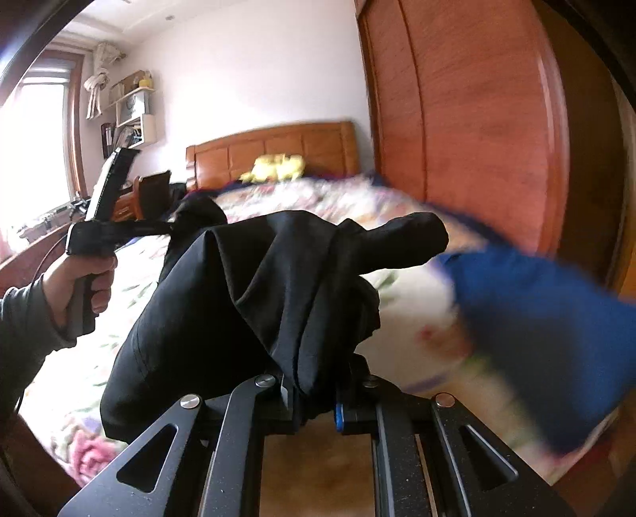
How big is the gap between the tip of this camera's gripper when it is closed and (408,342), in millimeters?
170

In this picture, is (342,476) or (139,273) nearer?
(342,476)

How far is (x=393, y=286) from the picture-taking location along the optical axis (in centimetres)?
36.3

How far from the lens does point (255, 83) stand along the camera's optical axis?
1518mm

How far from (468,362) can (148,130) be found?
245.4 centimetres

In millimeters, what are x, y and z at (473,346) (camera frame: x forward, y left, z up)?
(218, -173, -82)

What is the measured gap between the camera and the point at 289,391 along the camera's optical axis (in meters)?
0.076

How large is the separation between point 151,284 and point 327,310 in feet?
1.825

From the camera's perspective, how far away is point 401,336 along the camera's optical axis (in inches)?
10.54

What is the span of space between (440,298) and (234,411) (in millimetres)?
310

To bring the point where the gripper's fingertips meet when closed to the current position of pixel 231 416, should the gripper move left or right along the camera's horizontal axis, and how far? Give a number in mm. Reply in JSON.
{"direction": "left", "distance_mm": 26}

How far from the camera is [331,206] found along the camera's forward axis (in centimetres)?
88.9

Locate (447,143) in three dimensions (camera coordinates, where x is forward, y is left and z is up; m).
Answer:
(0.657, -0.444, 0.431)

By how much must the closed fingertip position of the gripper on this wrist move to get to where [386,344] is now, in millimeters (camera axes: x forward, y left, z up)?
(131, -79, -47)

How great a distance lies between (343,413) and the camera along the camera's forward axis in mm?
68

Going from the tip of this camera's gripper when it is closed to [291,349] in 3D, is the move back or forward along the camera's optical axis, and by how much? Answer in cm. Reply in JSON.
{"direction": "back", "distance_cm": 4.8}

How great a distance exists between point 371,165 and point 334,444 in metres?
2.006

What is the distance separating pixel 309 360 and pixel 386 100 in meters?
1.507

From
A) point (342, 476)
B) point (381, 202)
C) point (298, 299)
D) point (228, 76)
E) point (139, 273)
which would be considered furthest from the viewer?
point (228, 76)

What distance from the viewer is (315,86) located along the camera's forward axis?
155.4cm

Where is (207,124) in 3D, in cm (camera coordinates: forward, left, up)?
(164.4, 91.0, 123.6)

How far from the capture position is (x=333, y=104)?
1632mm

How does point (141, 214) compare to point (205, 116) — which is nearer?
point (141, 214)

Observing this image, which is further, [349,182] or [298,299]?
[349,182]

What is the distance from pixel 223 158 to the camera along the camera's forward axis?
5.620 ft

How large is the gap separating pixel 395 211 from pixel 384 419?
61.9 centimetres

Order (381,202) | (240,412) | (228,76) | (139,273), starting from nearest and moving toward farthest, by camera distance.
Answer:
(240,412), (139,273), (381,202), (228,76)
